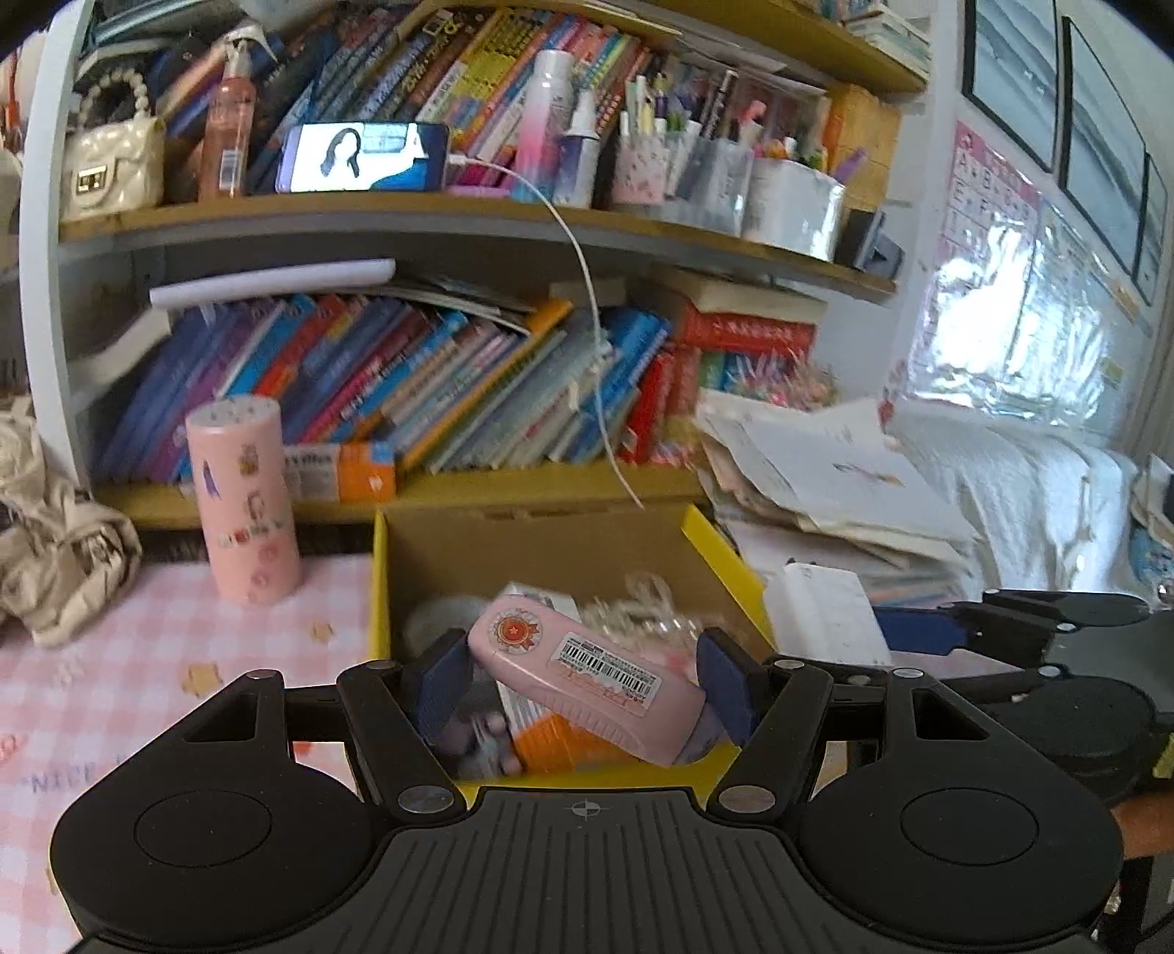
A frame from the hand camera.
The length of the pink eraser at column 536, row 650 is about 0.063 metres.
The pink eraser at column 536, row 650 is approximately 0.023 metres in width.
Measured from the camera, the farther of the pink cylinder at column 234, row 439 and the pink eraser at column 536, row 650 is the pink cylinder.
